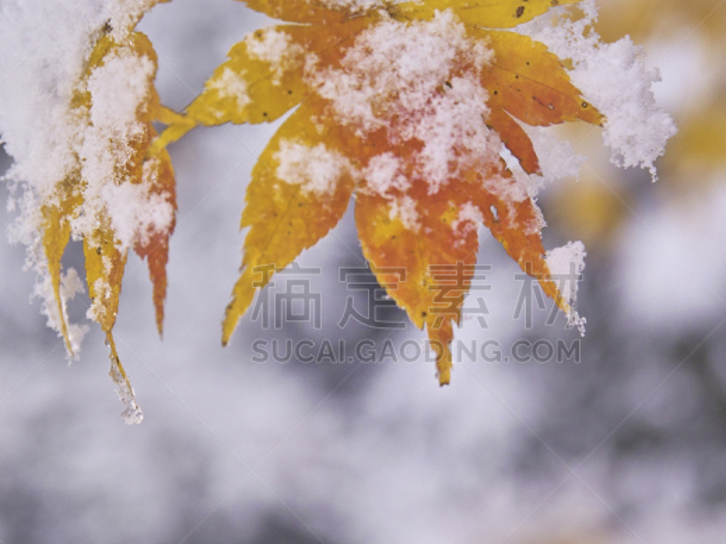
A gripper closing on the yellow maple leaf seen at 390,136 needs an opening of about 5.4 centimeters.
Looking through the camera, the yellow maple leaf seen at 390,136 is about 9.2 centimeters away.
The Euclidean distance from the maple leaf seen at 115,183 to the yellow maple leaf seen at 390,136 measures 3.9 centimeters.
